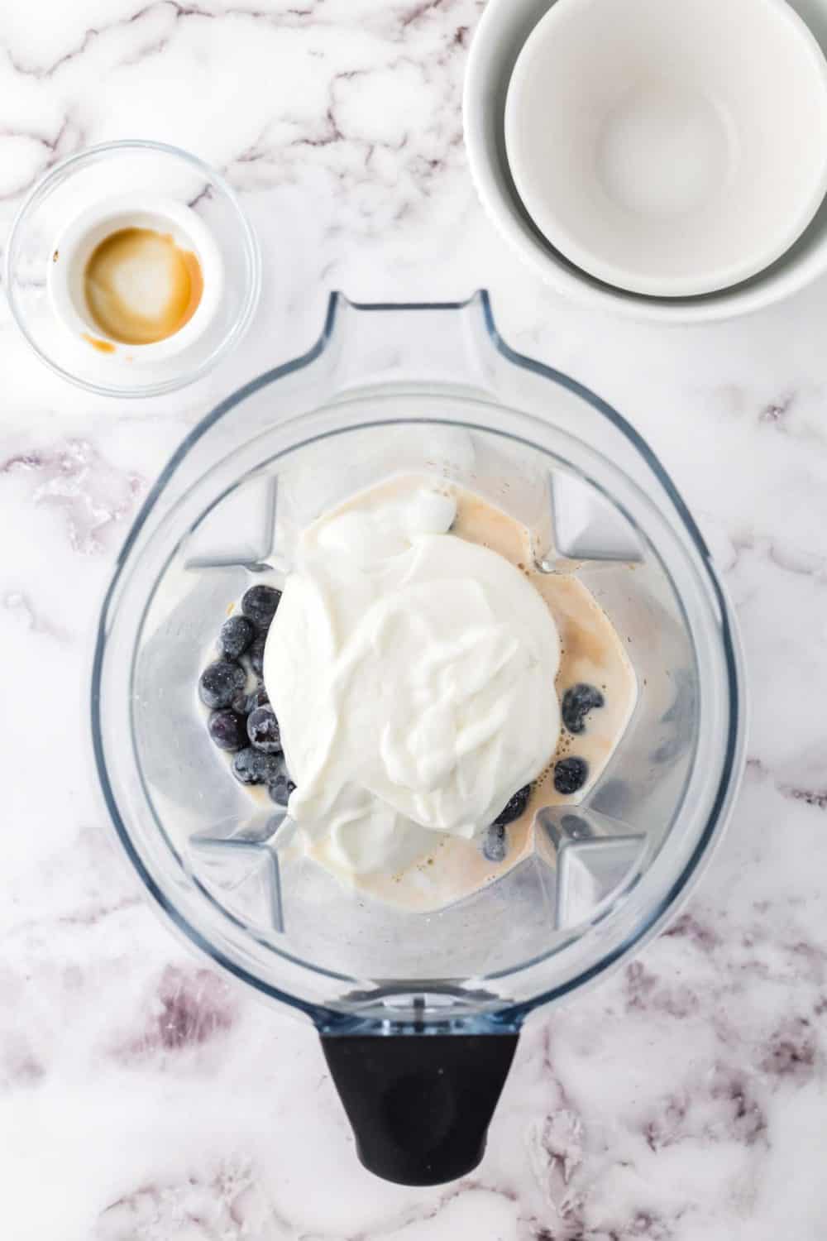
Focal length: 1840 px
1. need width of the blender pitcher
[centimetres] Return JSON.
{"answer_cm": 19.4}
2. distance from camera to the dollop of yogurt in centimetres? Return JSON.
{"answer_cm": 51.5}
3. How much is the width of the blender jar rim at pixel (335, 407) in centimetres? Return JSON.
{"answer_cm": 18.2}
